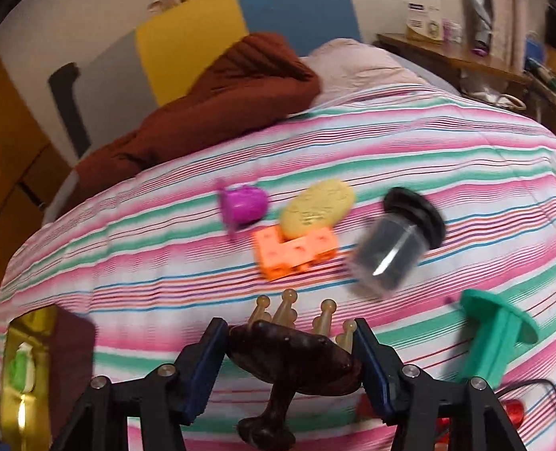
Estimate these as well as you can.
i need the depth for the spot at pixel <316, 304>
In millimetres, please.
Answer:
Approx. 169 millimetres.
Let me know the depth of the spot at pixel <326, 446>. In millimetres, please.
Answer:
Approx. 102 millimetres.
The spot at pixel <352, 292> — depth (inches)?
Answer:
Approx. 6.6 inches.
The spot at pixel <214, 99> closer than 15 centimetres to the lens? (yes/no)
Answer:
No.
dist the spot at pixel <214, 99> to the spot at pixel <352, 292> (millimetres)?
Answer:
Approx. 314 millimetres.
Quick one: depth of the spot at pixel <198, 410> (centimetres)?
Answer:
Approx. 5.9 centimetres.
